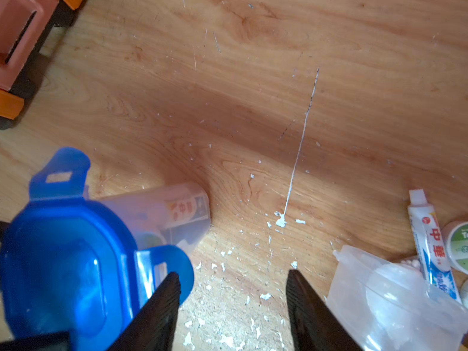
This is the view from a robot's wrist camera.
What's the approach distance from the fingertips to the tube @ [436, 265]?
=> about 6.6 centimetres
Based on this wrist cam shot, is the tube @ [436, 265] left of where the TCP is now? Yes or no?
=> no
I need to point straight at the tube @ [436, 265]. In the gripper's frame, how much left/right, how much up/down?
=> 18.5 centimetres right; 7.0 centimetres down
